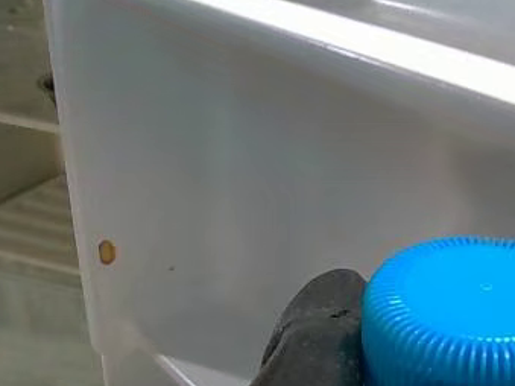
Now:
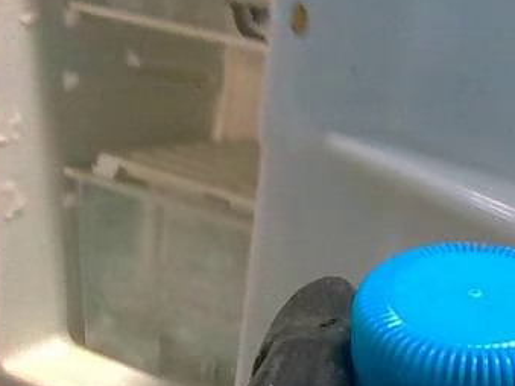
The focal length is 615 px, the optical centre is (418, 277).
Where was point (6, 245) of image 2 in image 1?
out of view
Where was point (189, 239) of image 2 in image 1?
[55, 311]
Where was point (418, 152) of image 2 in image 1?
[235, 374]
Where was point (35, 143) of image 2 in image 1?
out of view
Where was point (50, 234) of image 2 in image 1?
out of view
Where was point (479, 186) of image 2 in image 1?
out of view
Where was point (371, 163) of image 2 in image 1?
out of view
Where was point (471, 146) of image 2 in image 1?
hidden
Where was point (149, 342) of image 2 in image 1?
out of view
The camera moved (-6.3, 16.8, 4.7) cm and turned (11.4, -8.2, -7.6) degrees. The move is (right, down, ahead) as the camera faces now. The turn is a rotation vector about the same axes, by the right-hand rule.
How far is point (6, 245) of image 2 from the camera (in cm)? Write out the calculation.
In image 1: out of view, so can't triangulate
Estimated depth ≈ 65.5 cm
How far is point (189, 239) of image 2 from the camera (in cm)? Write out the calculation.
In image 1: (55, 311)
Lens distortion: small
With the camera's turn undone = (55, 311) rotated by (-11.4, 8.2, 7.6) degrees = (149, 389)
Disparity in y = 389 − 239 = 150 px
Pixels from centre = 389 − 277 = 112 px
Depth = (focal length × move down − pixels from centre × move ahead) ÷ disparity = (615 × 16.8 − 112 × 4.7) ÷ 150 = (10332 − 526.4) ÷ 150 = 9805.6 ÷ 150 = 65.4 cm
